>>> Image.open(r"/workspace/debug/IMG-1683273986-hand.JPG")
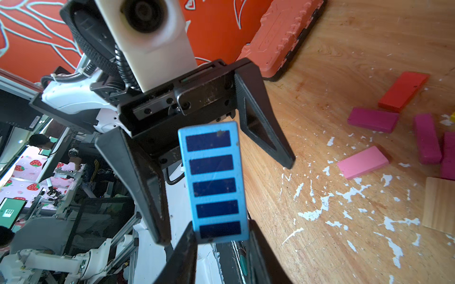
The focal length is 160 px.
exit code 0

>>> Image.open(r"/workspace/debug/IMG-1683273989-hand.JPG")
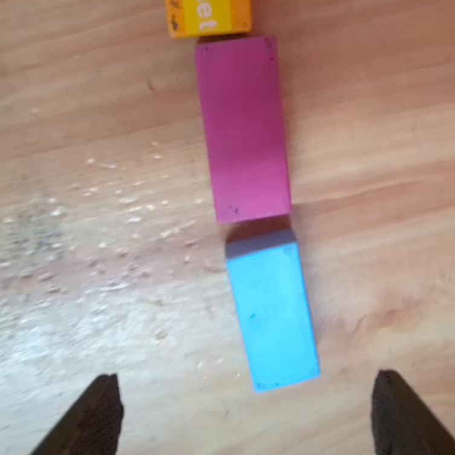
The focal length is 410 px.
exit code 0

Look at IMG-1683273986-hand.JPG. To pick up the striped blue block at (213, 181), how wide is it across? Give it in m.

0.029 m

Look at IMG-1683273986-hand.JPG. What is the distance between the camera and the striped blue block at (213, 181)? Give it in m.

0.083 m

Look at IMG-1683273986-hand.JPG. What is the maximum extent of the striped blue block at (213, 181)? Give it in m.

0.059 m

